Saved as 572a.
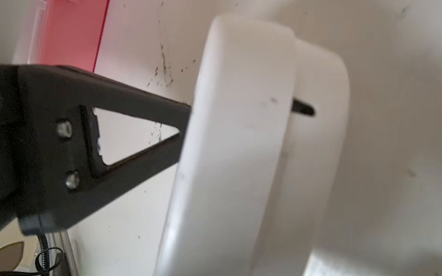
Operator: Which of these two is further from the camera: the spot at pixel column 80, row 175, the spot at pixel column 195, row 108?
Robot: The spot at pixel column 80, row 175.
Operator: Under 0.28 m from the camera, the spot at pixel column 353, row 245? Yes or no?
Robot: Yes.
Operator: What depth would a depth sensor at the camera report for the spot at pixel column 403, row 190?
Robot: 0.101 m.
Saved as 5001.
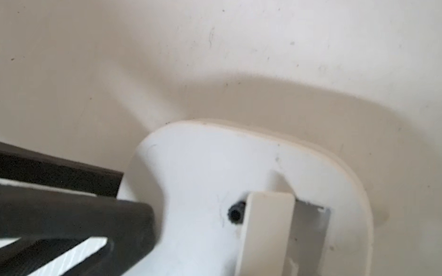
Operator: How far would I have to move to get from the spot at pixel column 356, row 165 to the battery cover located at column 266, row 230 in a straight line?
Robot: 0.054 m.
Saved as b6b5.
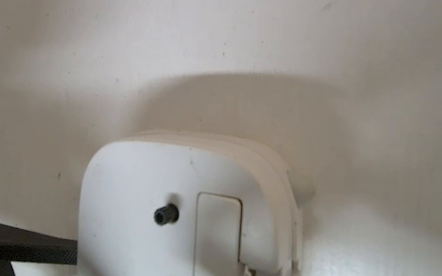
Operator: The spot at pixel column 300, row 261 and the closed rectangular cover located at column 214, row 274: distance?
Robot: 0.048 m.
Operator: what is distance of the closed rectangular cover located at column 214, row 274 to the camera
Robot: 0.104 m.
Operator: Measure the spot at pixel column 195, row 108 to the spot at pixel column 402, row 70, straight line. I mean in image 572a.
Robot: 0.071 m.
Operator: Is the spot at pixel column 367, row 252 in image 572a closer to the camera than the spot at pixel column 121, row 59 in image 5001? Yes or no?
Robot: Yes.
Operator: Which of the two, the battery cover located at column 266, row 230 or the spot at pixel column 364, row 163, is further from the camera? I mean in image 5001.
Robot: The spot at pixel column 364, row 163.
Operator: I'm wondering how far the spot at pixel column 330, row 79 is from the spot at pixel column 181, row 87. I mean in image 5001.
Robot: 0.066 m.
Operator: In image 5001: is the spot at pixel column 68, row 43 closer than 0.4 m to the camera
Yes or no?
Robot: Yes.
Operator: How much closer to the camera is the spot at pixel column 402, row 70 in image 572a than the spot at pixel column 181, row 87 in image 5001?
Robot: 0.045 m.
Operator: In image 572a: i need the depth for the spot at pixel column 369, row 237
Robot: 0.109 m.
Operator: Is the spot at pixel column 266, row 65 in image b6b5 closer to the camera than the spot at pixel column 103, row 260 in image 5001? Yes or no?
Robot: No.
